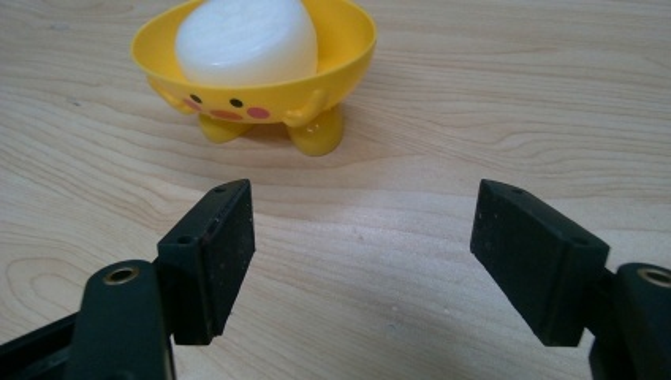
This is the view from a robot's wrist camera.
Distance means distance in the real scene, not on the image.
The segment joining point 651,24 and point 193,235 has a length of 271 mm.
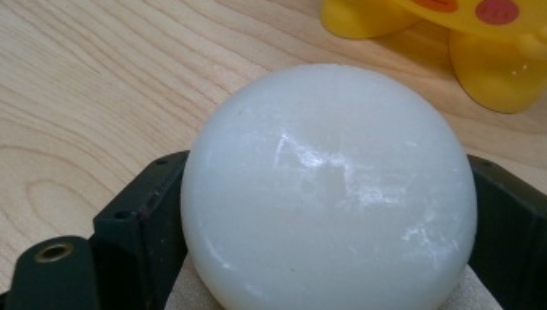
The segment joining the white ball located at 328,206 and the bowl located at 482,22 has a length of 69 mm.
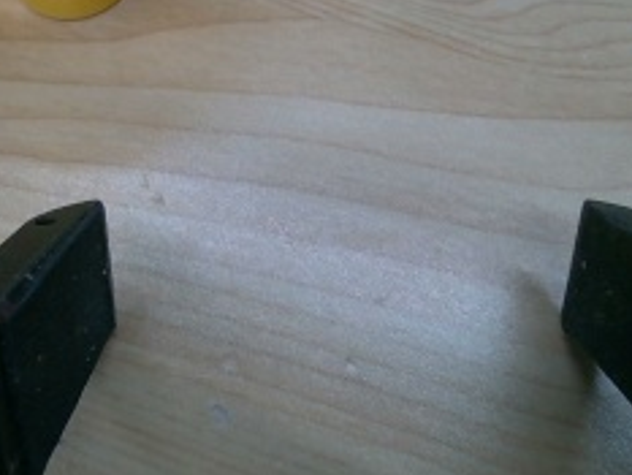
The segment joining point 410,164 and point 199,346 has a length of 53 mm.
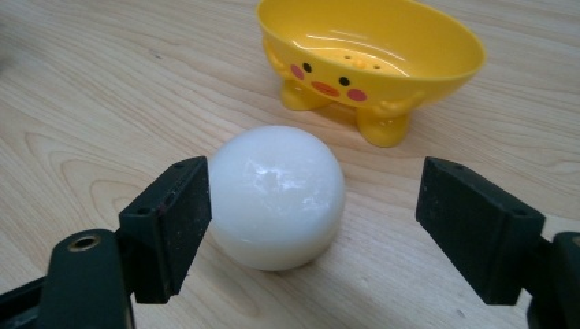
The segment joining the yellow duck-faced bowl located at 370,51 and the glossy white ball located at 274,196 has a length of 127 mm.
